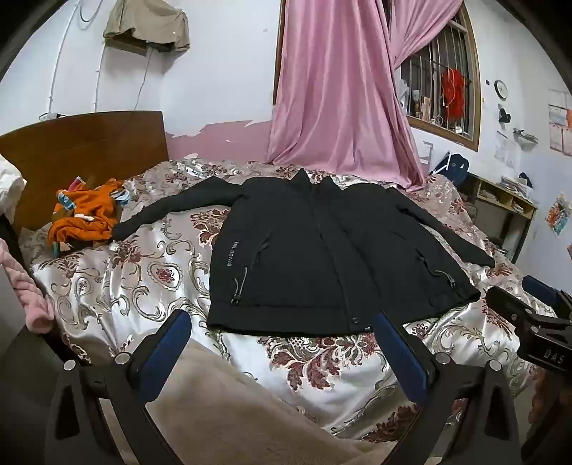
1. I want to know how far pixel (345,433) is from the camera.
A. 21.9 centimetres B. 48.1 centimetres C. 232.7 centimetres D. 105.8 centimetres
A
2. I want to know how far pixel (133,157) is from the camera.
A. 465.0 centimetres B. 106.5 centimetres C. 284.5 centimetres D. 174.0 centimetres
B
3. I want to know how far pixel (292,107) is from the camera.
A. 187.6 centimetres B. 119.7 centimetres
B
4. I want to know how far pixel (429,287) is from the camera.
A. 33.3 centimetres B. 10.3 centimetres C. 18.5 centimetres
A
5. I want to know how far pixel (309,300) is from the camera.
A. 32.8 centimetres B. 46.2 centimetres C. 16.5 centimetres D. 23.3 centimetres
A
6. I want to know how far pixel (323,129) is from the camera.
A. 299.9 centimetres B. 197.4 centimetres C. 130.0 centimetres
C
